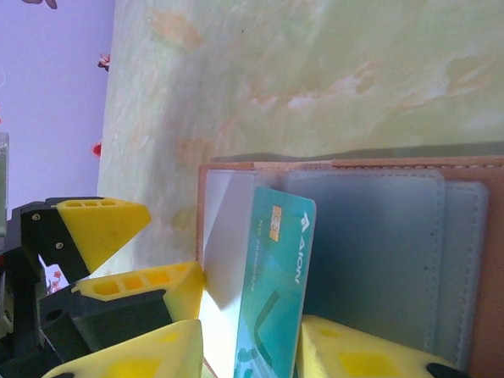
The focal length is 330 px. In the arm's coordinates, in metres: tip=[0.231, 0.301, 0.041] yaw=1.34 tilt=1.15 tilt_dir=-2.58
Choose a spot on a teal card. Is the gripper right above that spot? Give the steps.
Teal card: at (279, 280)
Going straight down, the gripper lands at: (269, 331)
Offset right in the picture: about 0.008 m
Offset up in the picture: about 0.014 m
Picture right, in the arm's axes = (cos(yaw), sin(yaw)) = (cos(1.34), sin(1.34)) = (0.229, 0.973)
Picture up, in the arm's axes = (-sin(yaw), cos(yaw)) = (-0.973, 0.229)
Move = offset right * picture right + offset up * picture up = 0.008 * (0.229, 0.973) + 0.014 * (-0.973, 0.229) = (-0.012, 0.011) m
New position = tip + move = (0.231, 0.301) + (-0.012, 0.011) = (0.219, 0.312) m
Length of the move = sqrt((-0.012)^2 + 0.011^2) = 0.016 m
Lined up (within 0.02 m)? 0.016 < 0.02, so yes
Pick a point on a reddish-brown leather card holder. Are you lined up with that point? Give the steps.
Reddish-brown leather card holder: at (497, 255)
Going straight down, the gripper lands at: (269, 331)
Offset right in the picture: about 0.052 m
Offset up in the picture: about 0.017 m
Picture right, in the arm's axes = (cos(yaw), sin(yaw)) = (cos(1.34), sin(1.34)) = (0.229, 0.973)
Picture up, in the arm's axes = (-sin(yaw), cos(yaw)) = (-0.973, 0.229)
Move = offset right * picture right + offset up * picture up = 0.052 * (0.229, 0.973) + 0.017 * (-0.973, 0.229) = (-0.005, 0.054) m
New position = tip + move = (0.231, 0.301) + (-0.005, 0.054) = (0.226, 0.355) m
Length of the move = sqrt((-0.005)^2 + 0.054^2) = 0.054 m
Lined up (within 0.02 m)? 0.054 >= 0.02, so no
